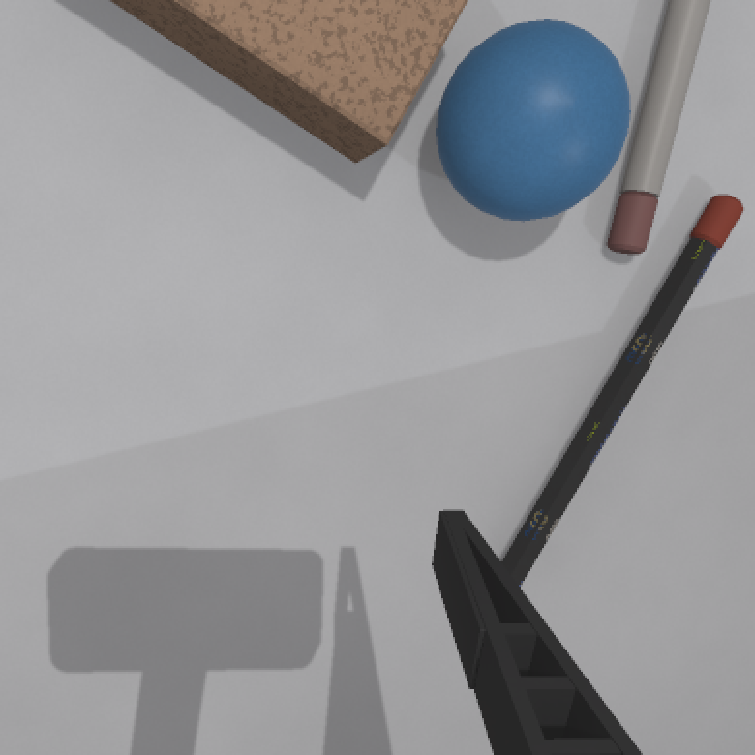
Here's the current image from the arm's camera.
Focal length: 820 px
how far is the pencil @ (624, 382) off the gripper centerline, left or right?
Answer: 10.9 cm right.
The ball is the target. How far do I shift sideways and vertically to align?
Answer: 7.0 cm right / 4.7 cm up.
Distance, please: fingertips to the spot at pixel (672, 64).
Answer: 16.8 cm.
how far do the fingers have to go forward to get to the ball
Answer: 7.1 cm.
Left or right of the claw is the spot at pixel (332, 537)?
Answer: Right.
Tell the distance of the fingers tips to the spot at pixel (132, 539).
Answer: 8.2 cm.
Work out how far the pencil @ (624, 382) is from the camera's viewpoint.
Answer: 20.6 cm.
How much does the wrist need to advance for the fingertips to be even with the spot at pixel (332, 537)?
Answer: 7.2 cm.
